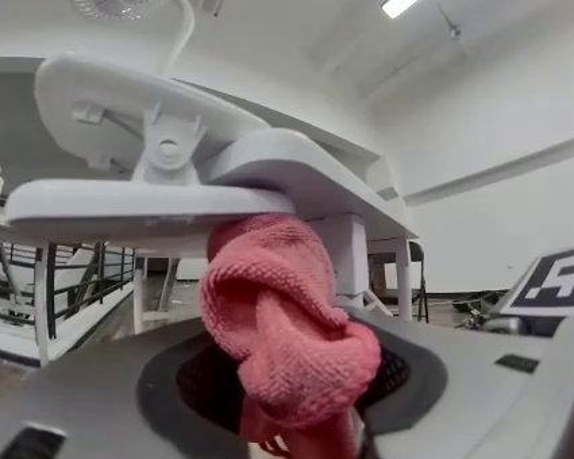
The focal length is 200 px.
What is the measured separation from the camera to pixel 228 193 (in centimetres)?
7.3

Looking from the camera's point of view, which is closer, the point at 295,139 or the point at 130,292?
the point at 295,139

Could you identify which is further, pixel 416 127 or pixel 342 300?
pixel 416 127

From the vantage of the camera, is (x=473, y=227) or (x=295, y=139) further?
(x=473, y=227)

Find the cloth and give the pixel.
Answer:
(284, 323)

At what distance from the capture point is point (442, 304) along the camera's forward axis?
2.059 meters

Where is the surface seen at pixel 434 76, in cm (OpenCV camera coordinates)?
(207.2, -207.1, 196.3)

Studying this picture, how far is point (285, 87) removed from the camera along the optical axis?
188.9 cm

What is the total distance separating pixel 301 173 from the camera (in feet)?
0.256

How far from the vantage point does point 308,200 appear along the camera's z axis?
0.114 metres

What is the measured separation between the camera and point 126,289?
3135 millimetres

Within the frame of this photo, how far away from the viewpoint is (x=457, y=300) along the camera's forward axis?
6.536 ft

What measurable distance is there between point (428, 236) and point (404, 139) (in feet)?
4.612

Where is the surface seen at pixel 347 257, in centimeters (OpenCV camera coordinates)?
(4.6, 2.1, 15.1)

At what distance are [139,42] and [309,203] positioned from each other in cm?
226.7

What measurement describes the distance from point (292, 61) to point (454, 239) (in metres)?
2.996

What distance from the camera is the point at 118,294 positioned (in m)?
2.627

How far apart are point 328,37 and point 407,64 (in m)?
1.141
